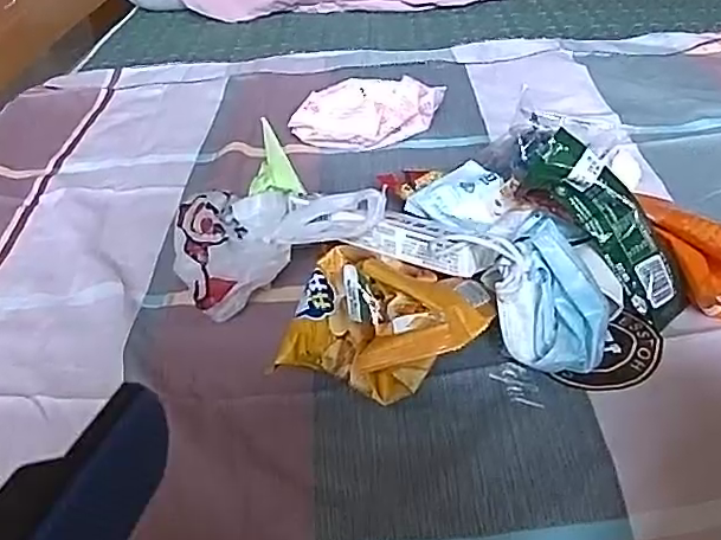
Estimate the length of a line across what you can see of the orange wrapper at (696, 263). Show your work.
Real size ≈ 5.0 cm
Opposite edges: (685, 294), (714, 220)
Size in pixels = √((714 - 685)² + (294 - 220)²) = 79 px
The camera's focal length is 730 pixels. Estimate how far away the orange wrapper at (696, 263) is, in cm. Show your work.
Depth = focal length × real size / size in pixels = 730 × 5.0 / 79 = 46.2 cm
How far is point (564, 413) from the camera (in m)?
0.39
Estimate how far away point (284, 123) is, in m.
0.70
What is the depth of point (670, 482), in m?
0.34
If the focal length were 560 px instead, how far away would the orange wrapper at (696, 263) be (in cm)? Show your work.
Depth = focal length × real size / size in pixels = 560 × 5.0 / 79 = 35.4 cm
